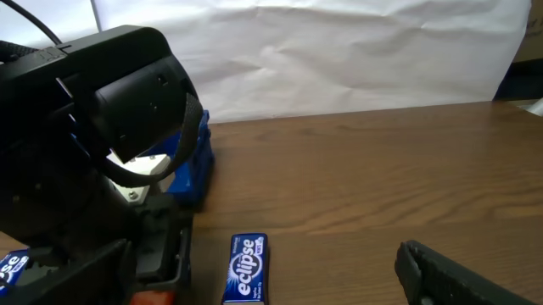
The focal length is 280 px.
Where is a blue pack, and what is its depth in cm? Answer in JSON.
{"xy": [246, 291], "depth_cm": 24.3}
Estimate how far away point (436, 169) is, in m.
0.414
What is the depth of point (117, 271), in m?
0.086
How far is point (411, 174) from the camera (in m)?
0.410
